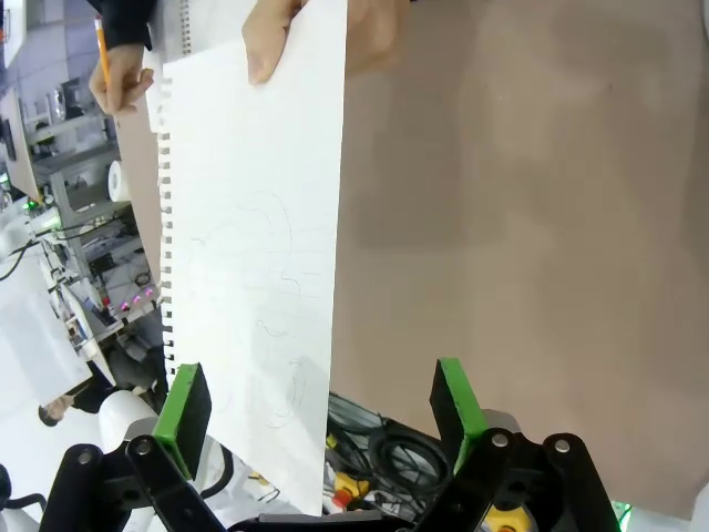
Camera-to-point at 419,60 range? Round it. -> approx. 27 centimeters
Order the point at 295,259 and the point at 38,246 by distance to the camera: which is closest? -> the point at 295,259
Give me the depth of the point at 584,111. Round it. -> approx. 22 centimeters
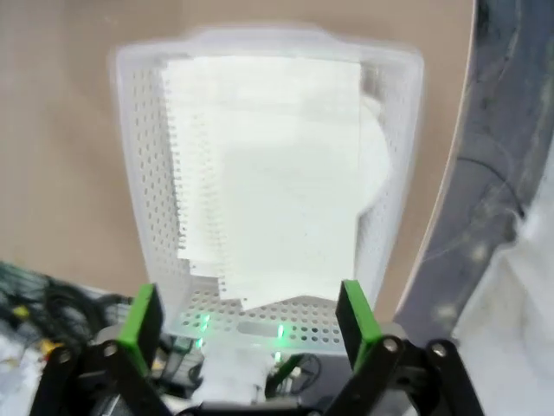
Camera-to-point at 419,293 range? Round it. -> approx. 145 centimeters
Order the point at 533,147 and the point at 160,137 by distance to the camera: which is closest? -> the point at 160,137
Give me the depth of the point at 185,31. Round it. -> approx. 24 centimeters
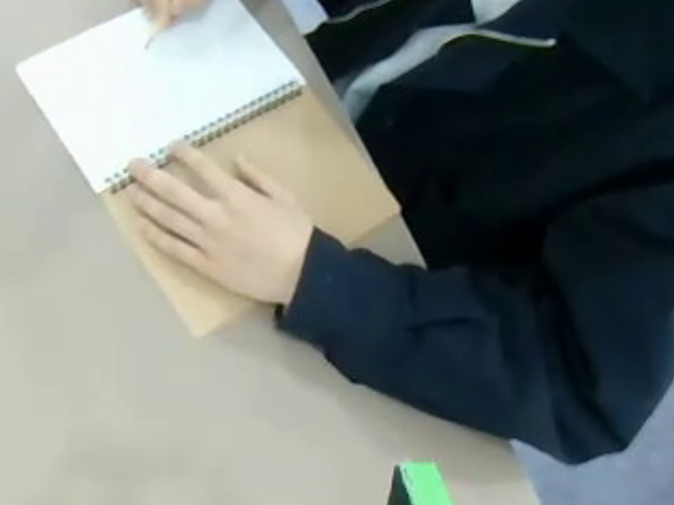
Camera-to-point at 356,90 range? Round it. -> approx. 72 centimeters
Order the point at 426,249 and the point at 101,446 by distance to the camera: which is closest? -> the point at 101,446
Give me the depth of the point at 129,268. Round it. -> approx. 57 centimeters
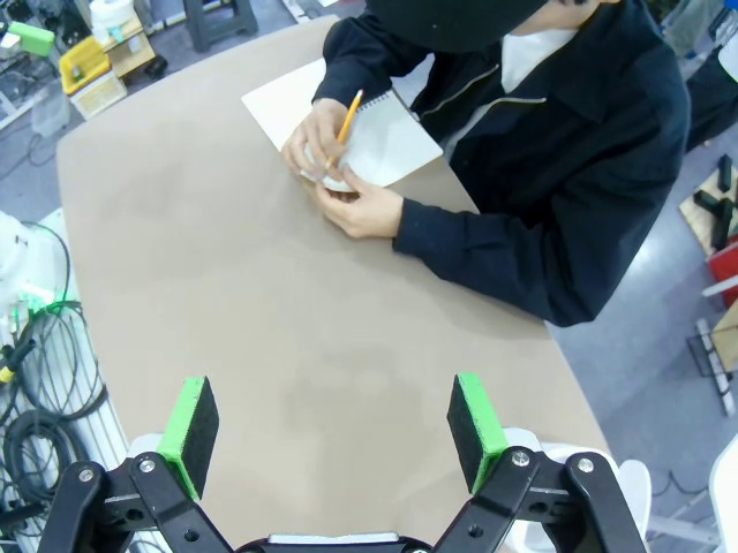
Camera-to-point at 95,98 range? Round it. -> approx. 147 centimeters
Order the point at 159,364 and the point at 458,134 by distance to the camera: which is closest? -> the point at 159,364
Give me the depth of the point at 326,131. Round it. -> approx. 51 centimeters
